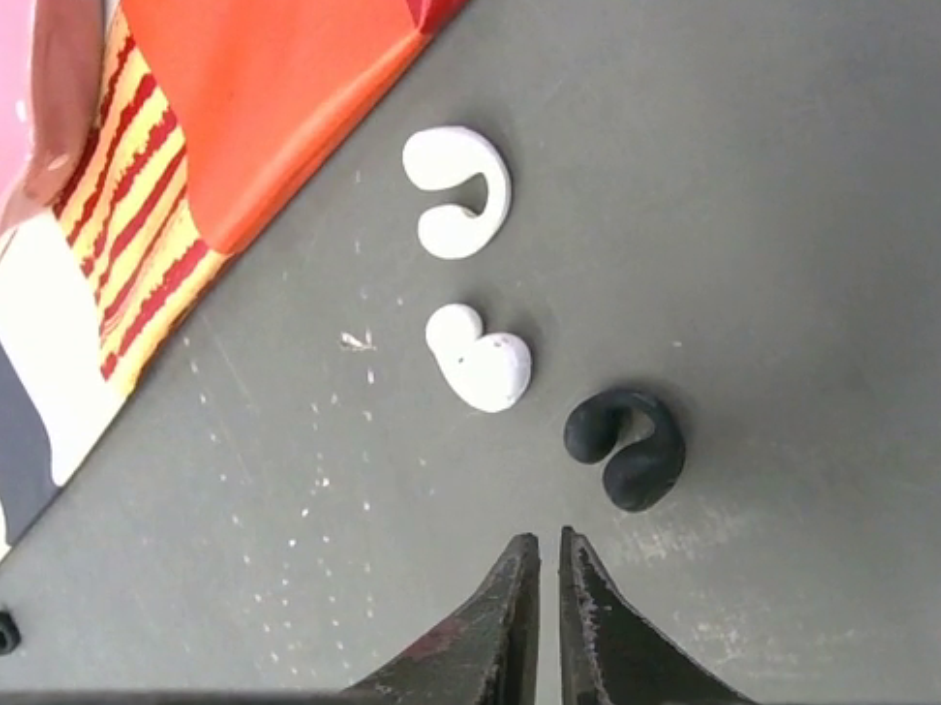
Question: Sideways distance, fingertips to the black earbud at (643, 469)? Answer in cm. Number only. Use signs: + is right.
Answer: 2

